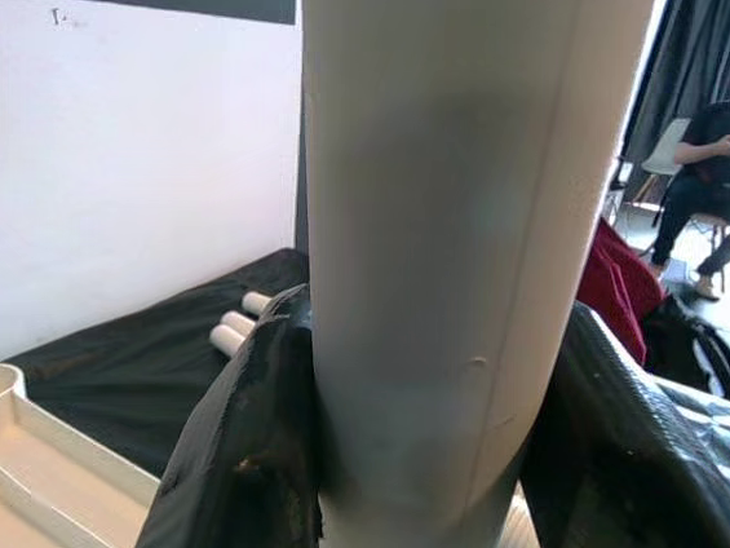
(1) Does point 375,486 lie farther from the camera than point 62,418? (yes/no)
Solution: No.
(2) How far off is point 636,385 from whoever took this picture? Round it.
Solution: 6 centimeters.
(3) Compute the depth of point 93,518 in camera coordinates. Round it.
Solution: 35 centimeters.
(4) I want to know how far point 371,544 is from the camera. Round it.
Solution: 8 centimeters.
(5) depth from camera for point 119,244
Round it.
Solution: 60 centimeters.
